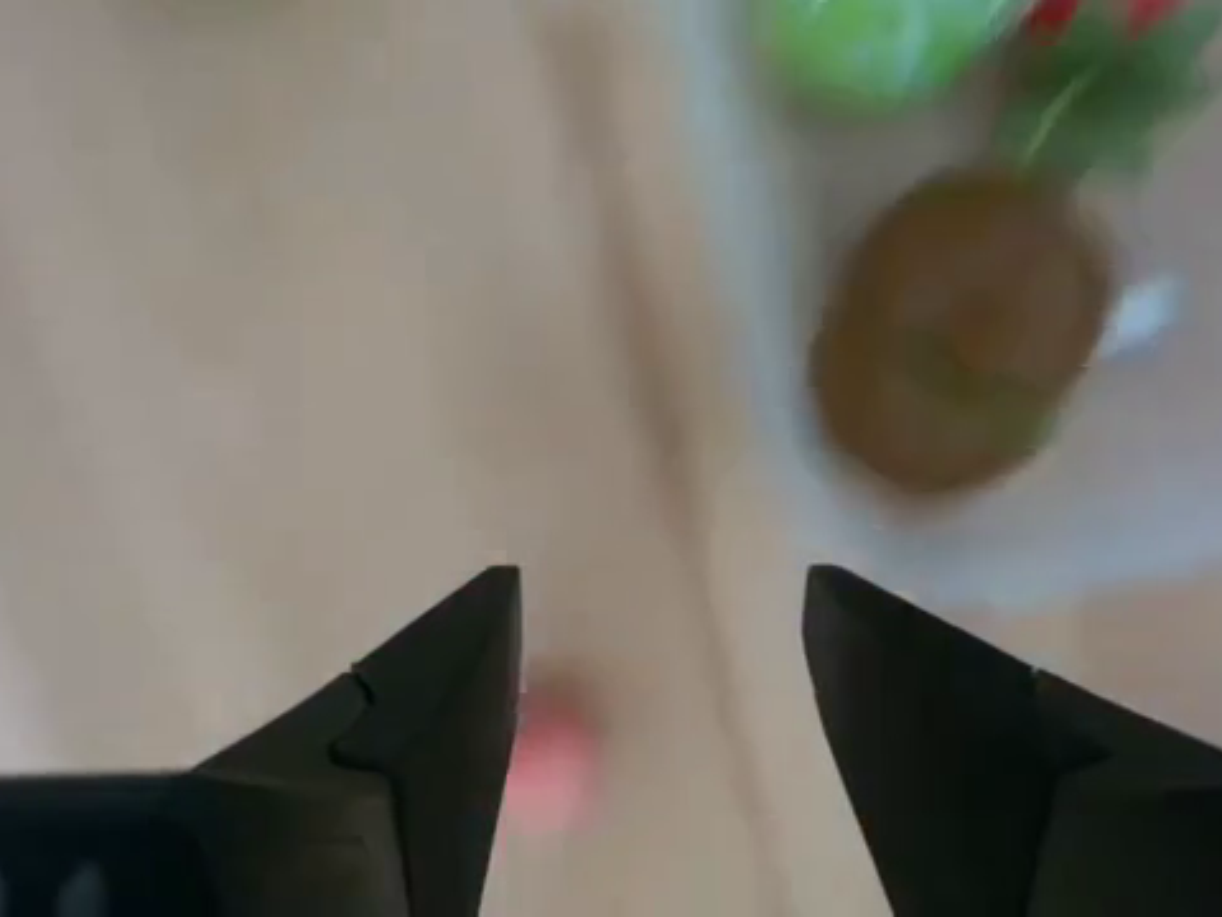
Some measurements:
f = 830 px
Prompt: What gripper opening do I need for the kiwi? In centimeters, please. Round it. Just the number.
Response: 5

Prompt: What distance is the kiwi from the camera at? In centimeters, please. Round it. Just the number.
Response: 15

